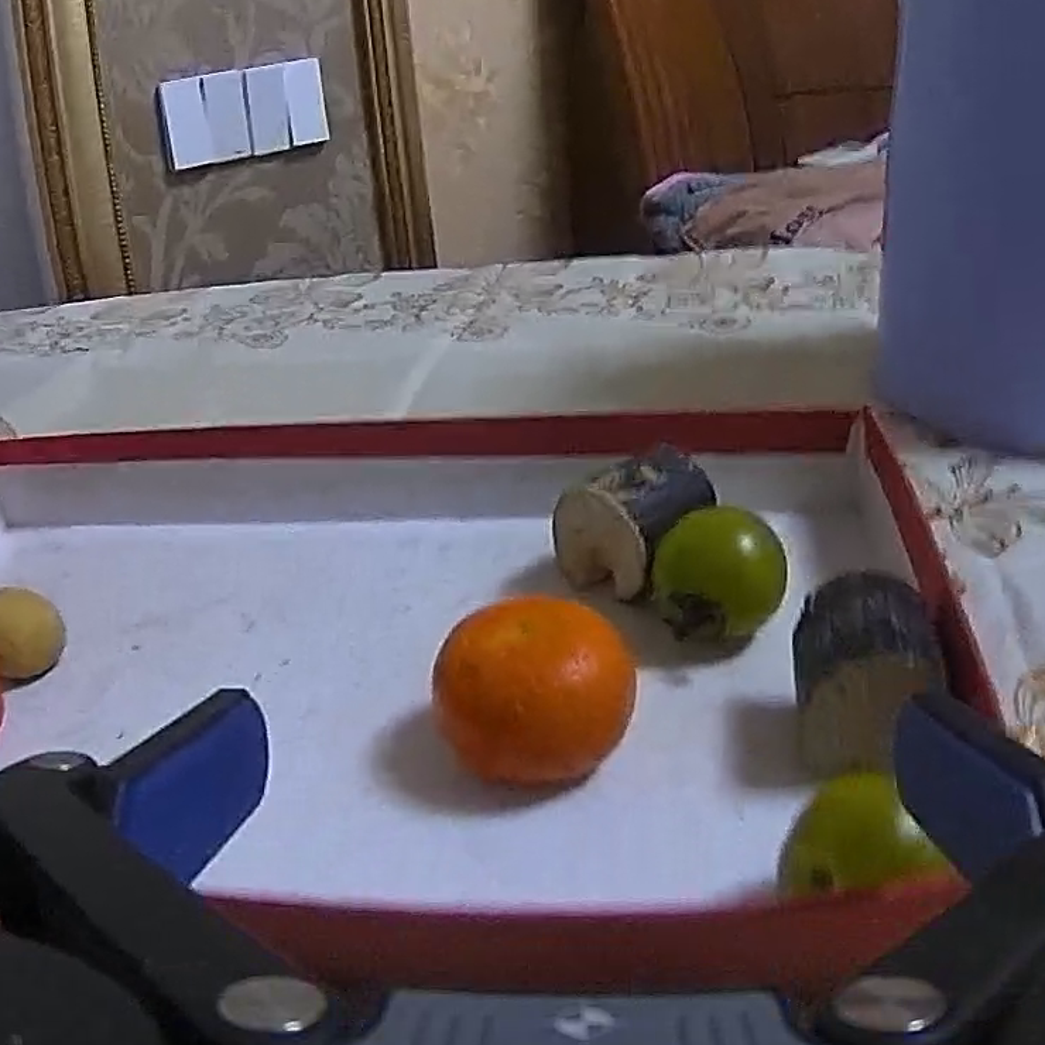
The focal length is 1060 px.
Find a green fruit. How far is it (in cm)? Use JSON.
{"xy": [718, 572], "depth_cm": 25.3}
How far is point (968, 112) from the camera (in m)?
0.343
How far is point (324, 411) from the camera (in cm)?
44.3
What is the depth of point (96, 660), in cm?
27.7
